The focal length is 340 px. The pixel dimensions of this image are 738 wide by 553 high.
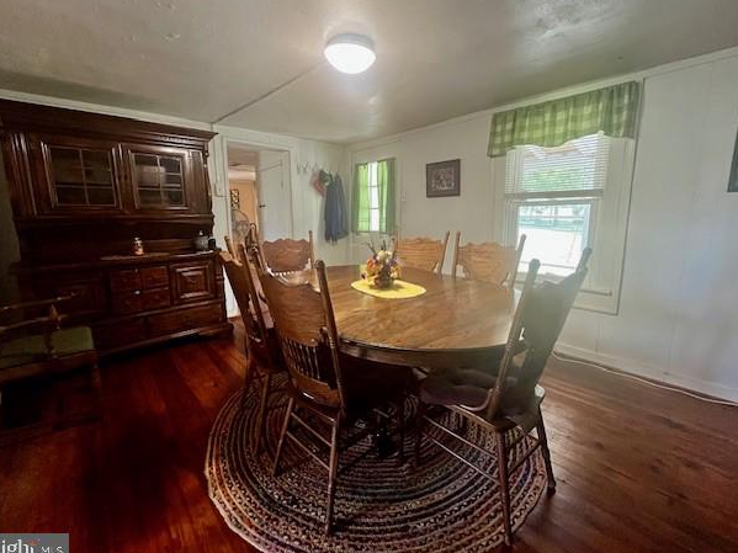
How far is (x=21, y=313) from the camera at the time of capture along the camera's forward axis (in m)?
2.42

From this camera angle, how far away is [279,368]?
1.68m

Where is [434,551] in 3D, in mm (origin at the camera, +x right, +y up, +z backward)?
(228, -959, -1205)

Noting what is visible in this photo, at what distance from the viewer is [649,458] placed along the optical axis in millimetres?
1643

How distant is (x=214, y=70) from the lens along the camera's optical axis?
7.03 ft

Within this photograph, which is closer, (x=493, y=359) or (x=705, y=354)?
(x=493, y=359)

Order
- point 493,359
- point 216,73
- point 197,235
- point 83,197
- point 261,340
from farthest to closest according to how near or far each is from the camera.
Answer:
point 197,235, point 83,197, point 216,73, point 261,340, point 493,359

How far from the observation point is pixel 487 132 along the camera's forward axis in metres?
3.12

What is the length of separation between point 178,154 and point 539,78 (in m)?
2.92

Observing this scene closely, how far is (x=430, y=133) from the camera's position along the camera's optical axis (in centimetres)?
359

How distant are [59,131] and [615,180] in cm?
401

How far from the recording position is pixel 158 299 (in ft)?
9.22

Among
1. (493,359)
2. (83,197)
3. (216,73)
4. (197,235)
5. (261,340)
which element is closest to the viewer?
(493,359)

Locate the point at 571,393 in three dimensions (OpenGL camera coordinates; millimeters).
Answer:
(1314, -759, -2226)

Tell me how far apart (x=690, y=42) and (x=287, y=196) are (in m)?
3.68

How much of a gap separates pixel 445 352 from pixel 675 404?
1.95 m

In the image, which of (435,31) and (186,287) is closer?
(435,31)

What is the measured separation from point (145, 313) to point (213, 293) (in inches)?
21.5

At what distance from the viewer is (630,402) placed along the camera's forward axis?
2122 mm

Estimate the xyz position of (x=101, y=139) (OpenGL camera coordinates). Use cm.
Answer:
(-204, 105, -255)

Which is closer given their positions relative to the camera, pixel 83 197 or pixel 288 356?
pixel 288 356

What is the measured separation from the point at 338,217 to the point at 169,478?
3486mm

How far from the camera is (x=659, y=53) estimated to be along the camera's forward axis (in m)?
1.99
